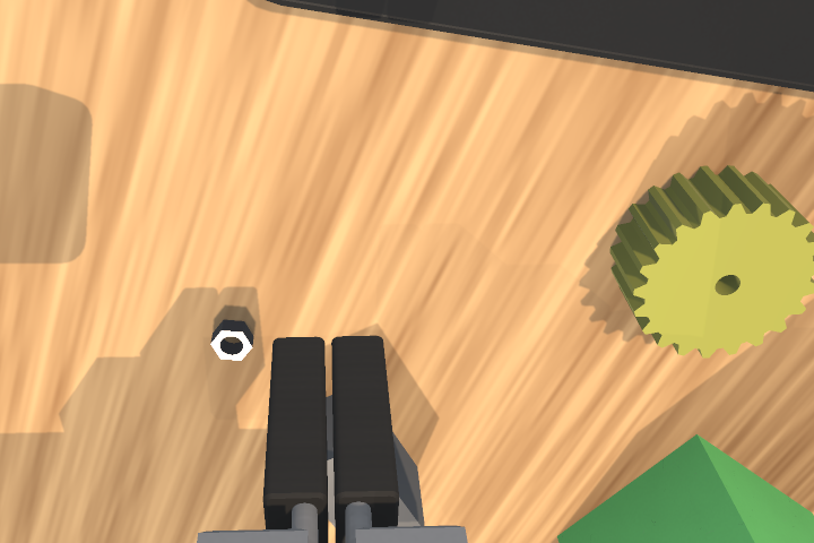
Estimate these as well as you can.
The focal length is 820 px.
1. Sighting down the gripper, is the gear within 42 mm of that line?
No
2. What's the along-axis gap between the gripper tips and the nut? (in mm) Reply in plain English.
64 mm from the fingertips.
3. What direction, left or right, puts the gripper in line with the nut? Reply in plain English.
It's left for the nut.
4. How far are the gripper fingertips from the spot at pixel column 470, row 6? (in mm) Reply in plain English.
Approximately 83 mm.
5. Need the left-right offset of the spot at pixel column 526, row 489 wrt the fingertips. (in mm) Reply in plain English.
Roughly 62 mm right.
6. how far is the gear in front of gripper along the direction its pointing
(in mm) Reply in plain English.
Estimated 48 mm.
